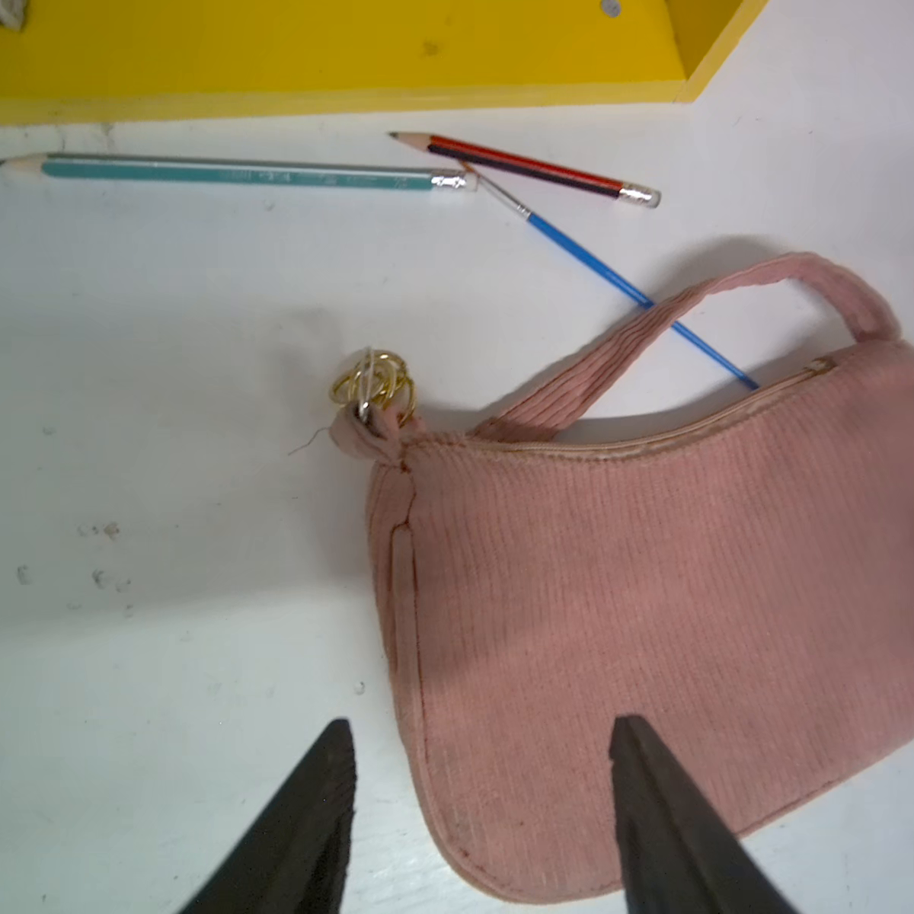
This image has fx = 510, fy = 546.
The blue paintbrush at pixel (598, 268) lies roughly 19 centimeters from the fingertips.
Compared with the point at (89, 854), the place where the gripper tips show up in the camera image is higher.
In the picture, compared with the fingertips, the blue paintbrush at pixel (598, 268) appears higher.
